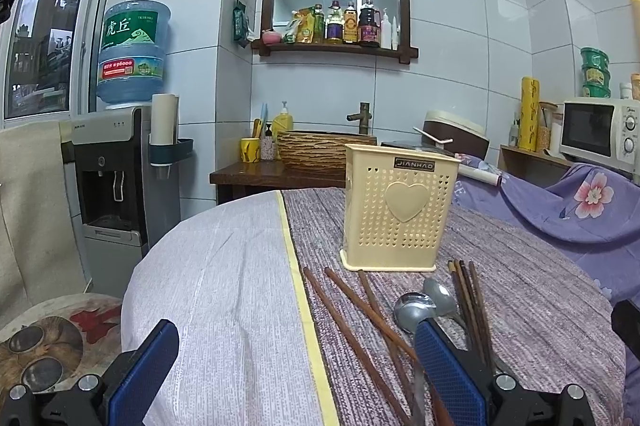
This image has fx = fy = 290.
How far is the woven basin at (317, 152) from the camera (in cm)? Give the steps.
Real size ≈ 13.4 cm
Edge pixels: (324, 171), (328, 132)
Size in the image = sqrt((328 - 324)^2 + (171 - 132)^2) = 39 px
Depth = focal length * real size / size in the image = 290 * 13.4 / 39 = 99.6 cm
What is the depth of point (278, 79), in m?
1.258
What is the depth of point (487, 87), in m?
1.084
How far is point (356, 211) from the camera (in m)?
0.343
